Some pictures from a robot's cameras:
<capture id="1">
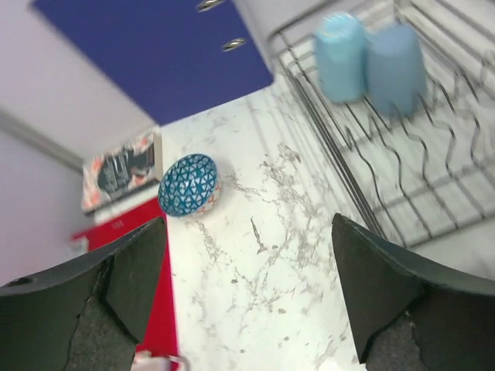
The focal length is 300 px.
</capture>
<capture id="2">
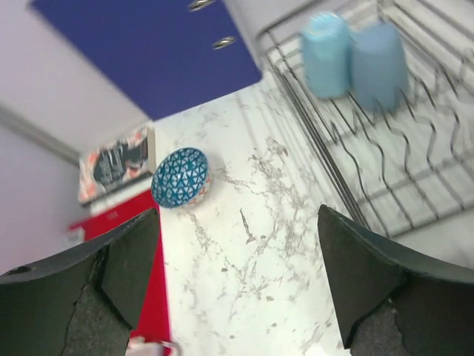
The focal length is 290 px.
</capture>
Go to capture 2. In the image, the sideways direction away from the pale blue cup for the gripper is left.
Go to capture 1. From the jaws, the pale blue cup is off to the right as seen in the photo.
